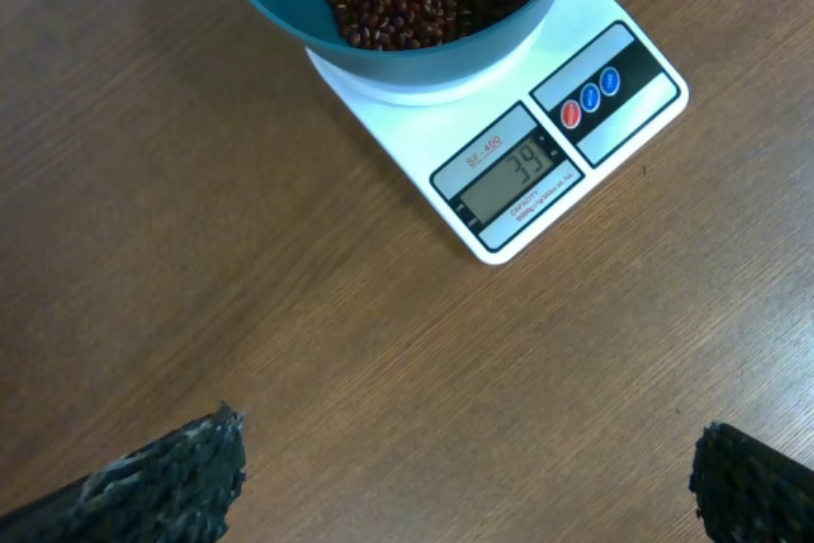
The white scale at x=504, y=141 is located 0.20 meters from the end effector's fingertips.
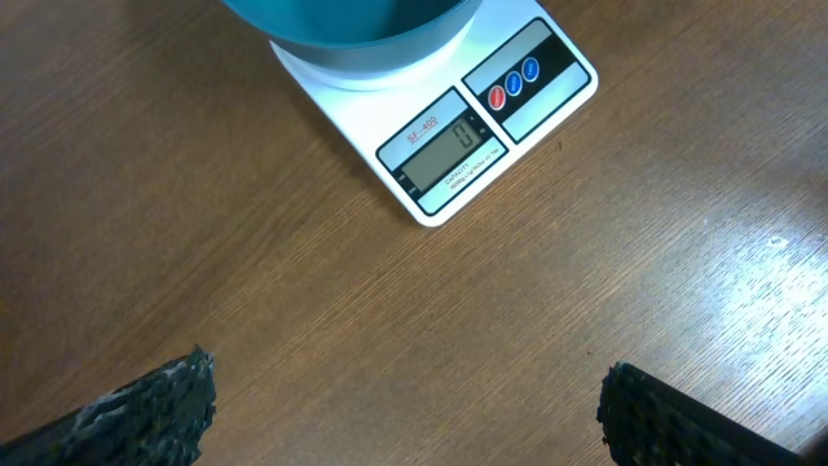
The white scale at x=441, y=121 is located 0.21 meters from the end effector's fingertips.
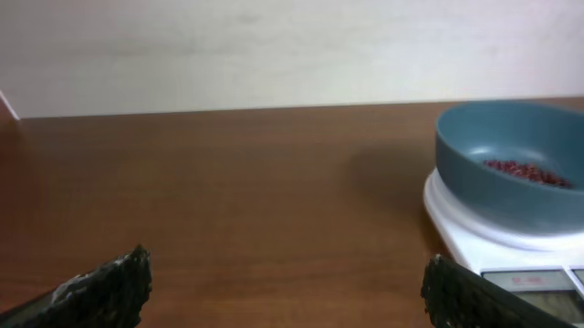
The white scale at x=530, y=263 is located 0.25 meters from the end effector's fingertips.
